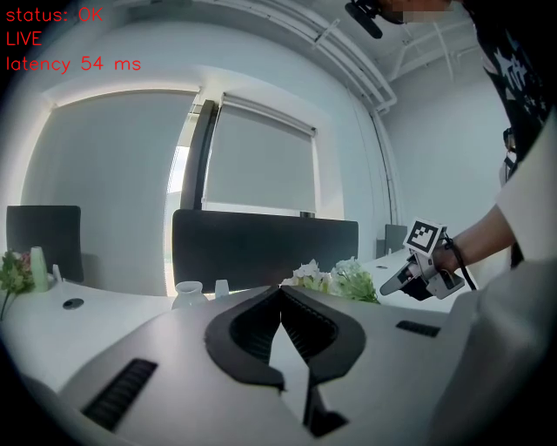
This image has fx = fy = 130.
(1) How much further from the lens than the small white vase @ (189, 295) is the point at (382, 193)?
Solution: 95.4 centimeters.
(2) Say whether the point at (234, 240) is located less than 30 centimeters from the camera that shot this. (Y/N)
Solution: N.
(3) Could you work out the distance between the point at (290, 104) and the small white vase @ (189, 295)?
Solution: 102.1 centimeters.
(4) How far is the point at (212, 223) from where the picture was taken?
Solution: 33.6 centimeters.
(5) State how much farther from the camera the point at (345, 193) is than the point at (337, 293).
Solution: 38.7 centimeters.
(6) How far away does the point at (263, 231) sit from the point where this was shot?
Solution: 39.9 centimeters.
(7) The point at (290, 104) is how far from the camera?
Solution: 66.7 centimeters.
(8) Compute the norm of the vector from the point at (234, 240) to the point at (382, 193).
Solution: 141.3 centimeters.
